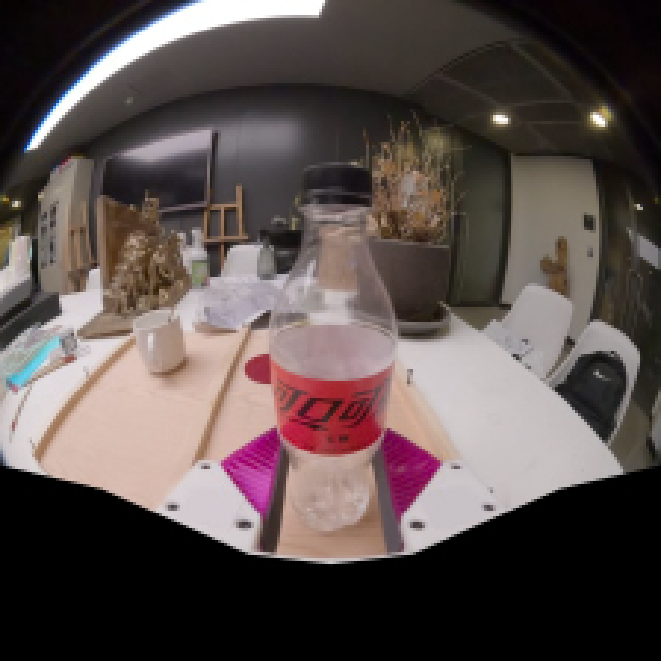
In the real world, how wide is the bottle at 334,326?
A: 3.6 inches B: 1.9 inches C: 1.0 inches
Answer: B: 1.9 inches
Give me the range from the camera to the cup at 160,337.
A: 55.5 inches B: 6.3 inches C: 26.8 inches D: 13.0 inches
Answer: D: 13.0 inches
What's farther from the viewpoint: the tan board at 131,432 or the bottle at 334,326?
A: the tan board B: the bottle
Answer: A: the tan board
